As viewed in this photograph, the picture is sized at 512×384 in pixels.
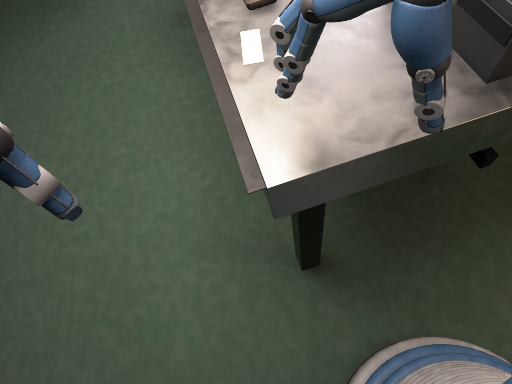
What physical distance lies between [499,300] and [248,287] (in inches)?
32.68

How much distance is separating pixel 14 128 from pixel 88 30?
79.9 cm

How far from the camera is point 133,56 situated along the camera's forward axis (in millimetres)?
1949

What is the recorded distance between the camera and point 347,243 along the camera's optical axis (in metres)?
1.25

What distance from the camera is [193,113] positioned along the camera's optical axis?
167.0 cm

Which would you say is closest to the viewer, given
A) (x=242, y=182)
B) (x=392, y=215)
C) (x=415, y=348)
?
(x=415, y=348)

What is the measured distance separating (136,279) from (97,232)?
0.29 m

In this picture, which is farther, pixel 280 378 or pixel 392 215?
pixel 392 215

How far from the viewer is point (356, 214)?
130.0 centimetres

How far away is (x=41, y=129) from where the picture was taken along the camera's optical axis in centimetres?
176.7

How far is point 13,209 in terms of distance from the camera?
154.2 centimetres

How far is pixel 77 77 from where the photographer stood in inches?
75.94

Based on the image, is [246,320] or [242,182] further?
[242,182]

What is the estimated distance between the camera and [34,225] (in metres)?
1.48

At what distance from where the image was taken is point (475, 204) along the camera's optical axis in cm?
125.4

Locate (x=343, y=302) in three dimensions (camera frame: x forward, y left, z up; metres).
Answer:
(1.155, -0.301, -0.380)

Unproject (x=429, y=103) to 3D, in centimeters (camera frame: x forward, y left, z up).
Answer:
(35.1, -18.1, 9.2)

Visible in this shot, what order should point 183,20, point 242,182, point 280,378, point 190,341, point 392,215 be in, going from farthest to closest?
point 183,20 → point 242,182 → point 392,215 → point 190,341 → point 280,378

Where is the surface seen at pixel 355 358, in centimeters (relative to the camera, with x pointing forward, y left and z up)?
(107.0, -31.7, -53.1)

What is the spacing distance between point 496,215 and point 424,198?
0.806ft

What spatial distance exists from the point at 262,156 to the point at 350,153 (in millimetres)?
138

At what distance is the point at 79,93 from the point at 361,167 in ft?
5.97

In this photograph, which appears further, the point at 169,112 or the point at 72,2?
the point at 72,2
